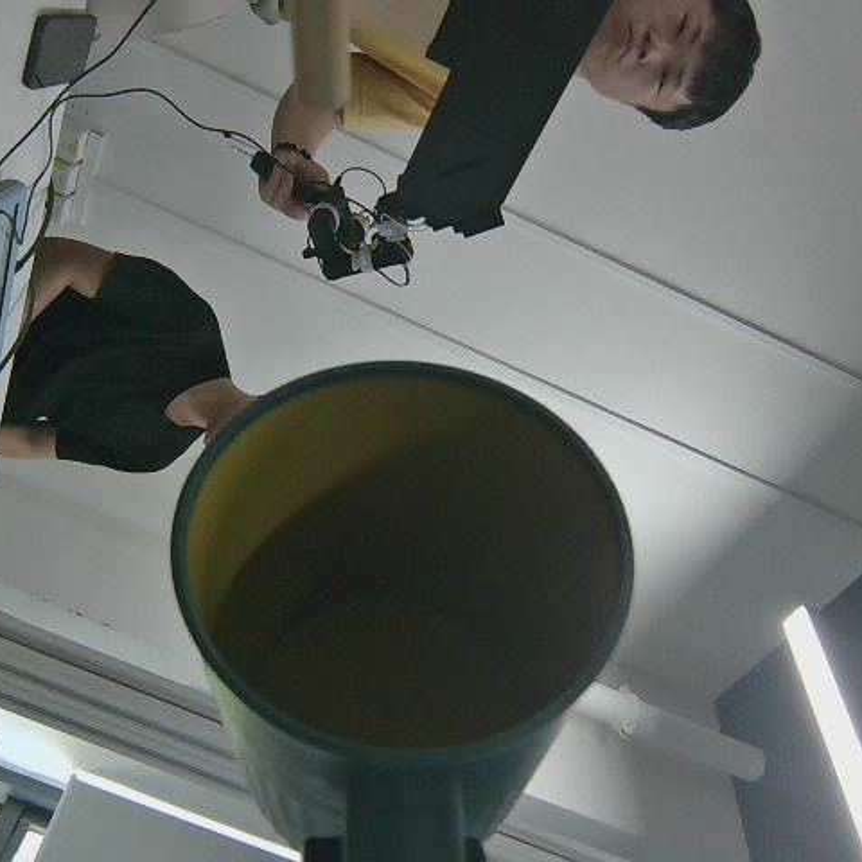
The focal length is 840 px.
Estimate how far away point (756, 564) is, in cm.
283.6
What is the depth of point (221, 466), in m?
0.159
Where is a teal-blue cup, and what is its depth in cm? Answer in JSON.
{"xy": [401, 543], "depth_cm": 20.2}
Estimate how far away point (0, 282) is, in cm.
101.8
